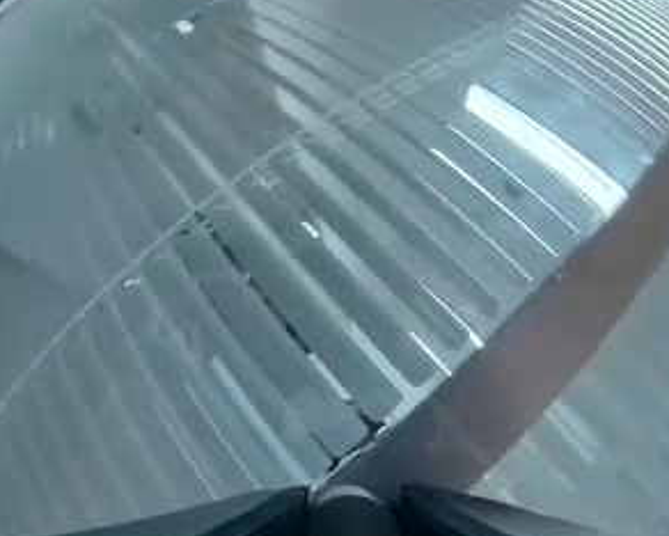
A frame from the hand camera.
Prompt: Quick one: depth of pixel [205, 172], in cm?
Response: 22.2

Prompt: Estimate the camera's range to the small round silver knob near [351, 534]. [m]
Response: 0.094

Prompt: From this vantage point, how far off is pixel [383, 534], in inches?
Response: 3.7

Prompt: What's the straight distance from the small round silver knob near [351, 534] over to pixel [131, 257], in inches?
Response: 7.8

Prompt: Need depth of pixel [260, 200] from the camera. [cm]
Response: 20.7

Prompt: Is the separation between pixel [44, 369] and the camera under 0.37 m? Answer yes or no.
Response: Yes.

